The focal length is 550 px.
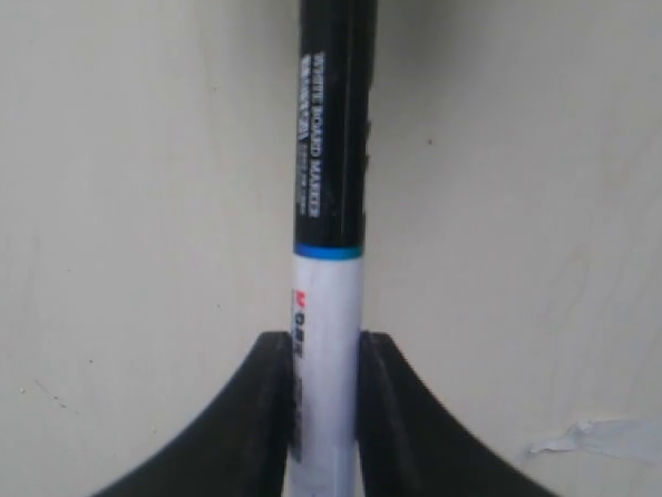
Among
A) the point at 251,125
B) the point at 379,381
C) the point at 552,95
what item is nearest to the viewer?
the point at 379,381

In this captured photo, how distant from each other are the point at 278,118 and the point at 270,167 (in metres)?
0.015

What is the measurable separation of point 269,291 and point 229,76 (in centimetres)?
7.1

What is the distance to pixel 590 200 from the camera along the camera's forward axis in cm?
14.8

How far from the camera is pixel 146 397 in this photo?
0.225m

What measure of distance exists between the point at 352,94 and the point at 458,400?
0.130 metres

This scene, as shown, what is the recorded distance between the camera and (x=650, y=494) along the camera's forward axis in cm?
19.2

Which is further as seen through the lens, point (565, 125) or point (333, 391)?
point (565, 125)

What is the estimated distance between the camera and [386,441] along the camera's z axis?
81mm

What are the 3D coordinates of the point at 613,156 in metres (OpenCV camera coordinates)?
(0.072, -0.023, 0.141)

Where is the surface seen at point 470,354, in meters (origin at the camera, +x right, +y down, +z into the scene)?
(0.045, 0.034, 0.180)

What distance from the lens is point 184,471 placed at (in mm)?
68

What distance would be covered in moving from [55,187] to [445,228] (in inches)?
5.06

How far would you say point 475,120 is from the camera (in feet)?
0.470

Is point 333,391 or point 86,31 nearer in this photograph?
point 333,391

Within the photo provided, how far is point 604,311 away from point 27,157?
0.611 ft

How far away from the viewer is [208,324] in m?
0.198

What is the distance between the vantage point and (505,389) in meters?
0.184

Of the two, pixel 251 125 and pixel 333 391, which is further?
pixel 251 125

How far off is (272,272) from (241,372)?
3.34 inches

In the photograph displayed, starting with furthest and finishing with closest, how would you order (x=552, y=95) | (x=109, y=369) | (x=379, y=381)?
(x=109, y=369) → (x=552, y=95) → (x=379, y=381)

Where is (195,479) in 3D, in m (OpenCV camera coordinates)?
(-0.016, 0.027, 0.067)

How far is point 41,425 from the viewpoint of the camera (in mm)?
250
